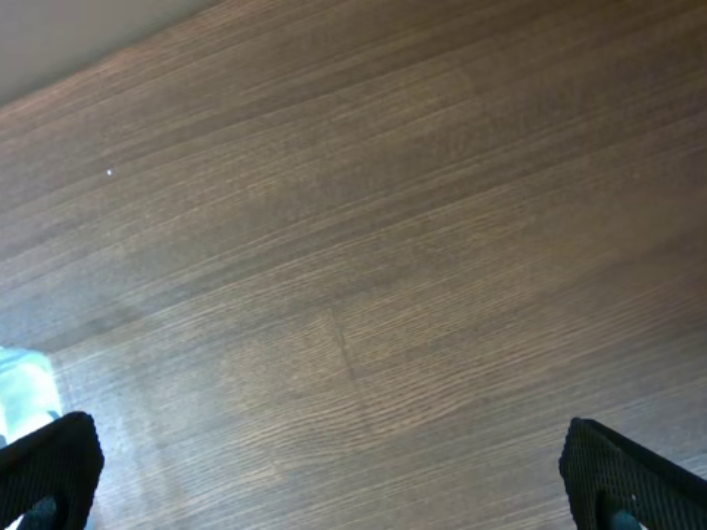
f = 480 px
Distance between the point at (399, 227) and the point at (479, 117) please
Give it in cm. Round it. 11 cm.
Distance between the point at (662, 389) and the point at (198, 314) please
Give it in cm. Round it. 33 cm.
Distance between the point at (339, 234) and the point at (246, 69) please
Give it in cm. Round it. 17 cm.
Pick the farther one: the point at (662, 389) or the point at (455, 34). The point at (455, 34).
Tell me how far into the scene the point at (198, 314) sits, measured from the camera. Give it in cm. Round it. 37 cm.
